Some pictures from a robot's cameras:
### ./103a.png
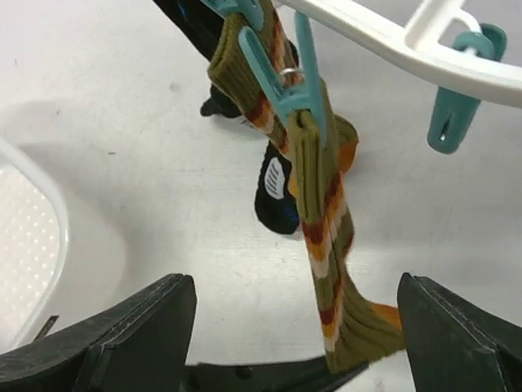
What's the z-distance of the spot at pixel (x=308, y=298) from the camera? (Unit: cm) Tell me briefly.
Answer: That's 53.7 cm.
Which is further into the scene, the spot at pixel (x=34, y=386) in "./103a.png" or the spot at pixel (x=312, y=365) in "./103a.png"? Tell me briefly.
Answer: The spot at pixel (x=312, y=365) in "./103a.png" is deeper.
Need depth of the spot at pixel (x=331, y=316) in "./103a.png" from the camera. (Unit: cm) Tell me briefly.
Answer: 23.2 cm.
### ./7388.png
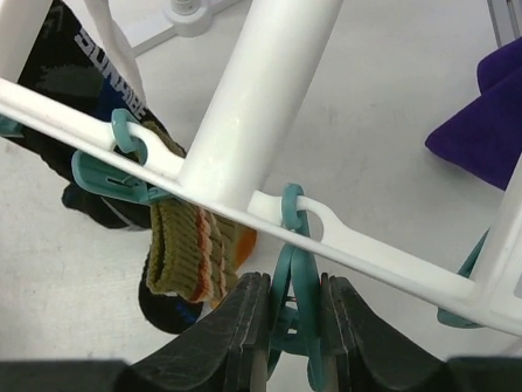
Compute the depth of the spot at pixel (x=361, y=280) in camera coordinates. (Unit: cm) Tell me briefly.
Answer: I'd say 51.6 cm.
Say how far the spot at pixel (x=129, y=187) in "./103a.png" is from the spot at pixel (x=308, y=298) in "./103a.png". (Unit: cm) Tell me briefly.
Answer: They're about 29.7 cm apart.
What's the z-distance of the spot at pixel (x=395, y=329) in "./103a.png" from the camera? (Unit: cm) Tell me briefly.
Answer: I'd say 27.2 cm.
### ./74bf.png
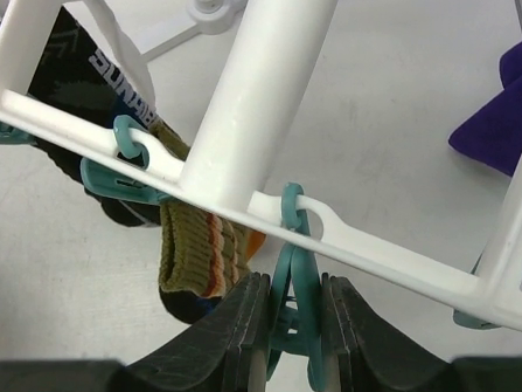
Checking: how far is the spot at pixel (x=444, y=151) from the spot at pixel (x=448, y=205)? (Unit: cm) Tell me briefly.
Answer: The distance is about 6.7 cm.
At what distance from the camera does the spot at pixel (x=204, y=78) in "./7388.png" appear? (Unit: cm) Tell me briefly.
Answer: 58.7 cm, roughly.
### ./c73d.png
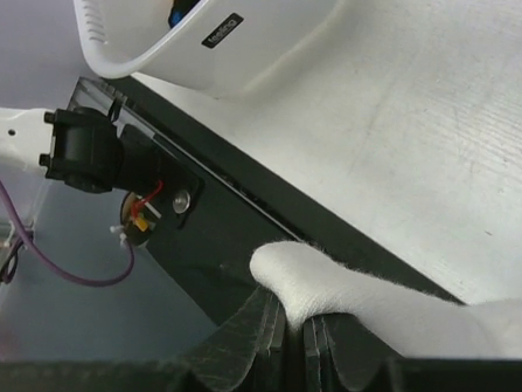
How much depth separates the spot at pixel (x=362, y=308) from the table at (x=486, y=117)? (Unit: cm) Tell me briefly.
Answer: 25.2 cm behind.
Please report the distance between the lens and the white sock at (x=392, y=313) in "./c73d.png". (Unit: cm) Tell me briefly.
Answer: Approximately 11.3 cm.
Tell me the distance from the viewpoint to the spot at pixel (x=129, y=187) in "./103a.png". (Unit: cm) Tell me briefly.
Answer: Roughly 65.5 cm from the viewpoint.
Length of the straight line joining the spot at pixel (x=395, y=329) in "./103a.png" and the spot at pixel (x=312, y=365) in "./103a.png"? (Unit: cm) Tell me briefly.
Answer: approx 5.9 cm
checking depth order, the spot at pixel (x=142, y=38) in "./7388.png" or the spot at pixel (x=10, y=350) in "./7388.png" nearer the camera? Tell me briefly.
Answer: Should be the spot at pixel (x=10, y=350) in "./7388.png".
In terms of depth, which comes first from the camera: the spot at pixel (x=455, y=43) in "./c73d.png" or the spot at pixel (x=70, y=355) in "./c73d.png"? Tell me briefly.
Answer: It's the spot at pixel (x=455, y=43) in "./c73d.png".
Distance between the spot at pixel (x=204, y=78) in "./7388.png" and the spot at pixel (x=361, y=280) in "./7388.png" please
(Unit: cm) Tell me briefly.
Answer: 31.1 cm or so.
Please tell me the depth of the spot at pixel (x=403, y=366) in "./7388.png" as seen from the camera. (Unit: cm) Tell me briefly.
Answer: The spot at pixel (x=403, y=366) in "./7388.png" sits about 7.1 cm away.
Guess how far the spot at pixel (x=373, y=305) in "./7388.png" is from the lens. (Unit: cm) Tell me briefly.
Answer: It's about 50.7 cm away.
